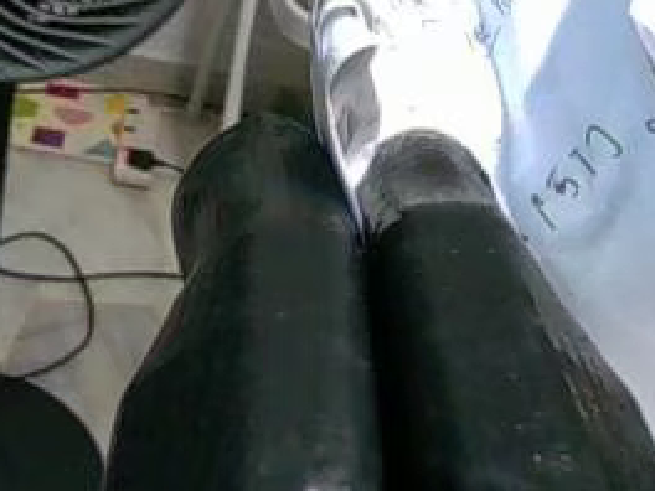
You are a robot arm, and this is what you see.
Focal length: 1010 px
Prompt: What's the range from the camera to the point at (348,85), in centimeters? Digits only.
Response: 10.3

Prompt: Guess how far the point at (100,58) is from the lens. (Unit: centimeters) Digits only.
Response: 56.0

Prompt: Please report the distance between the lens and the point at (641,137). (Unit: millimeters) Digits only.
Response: 108

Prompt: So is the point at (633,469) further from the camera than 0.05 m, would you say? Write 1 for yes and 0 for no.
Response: 1

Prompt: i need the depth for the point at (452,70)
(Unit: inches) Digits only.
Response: 4.3

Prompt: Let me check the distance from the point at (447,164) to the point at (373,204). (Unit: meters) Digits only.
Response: 0.010

